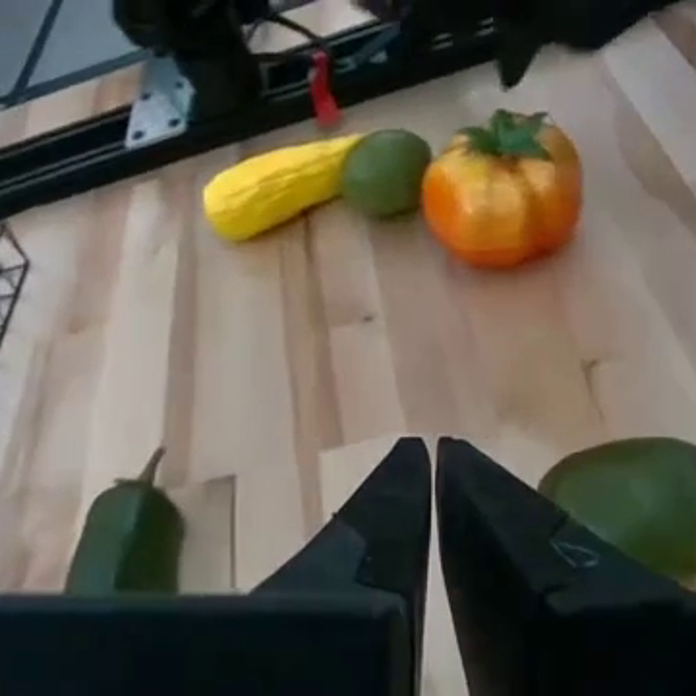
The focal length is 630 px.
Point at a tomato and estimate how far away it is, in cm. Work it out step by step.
Position in the image: (505, 180)
Endpoints: (422, 188), (580, 188)
Size in the image = 580 − 422 = 158 px
True size ≈ 7.9 cm
Depth = focal length × true size / size in the image = 630 × 7.9 / 158 = 31.5 cm
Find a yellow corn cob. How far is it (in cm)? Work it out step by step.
Position in the image: (285, 180)
Endpoints: (271, 152), (302, 212)
Size in the image = √((302 − 271)² + (212 − 152)²) = 68 px
True size ≈ 4.1 cm
Depth = focal length × true size / size in the image = 630 × 4.1 / 68 = 38.0 cm
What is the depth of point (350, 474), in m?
0.30
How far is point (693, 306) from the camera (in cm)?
29.8
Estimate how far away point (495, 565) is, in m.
0.07
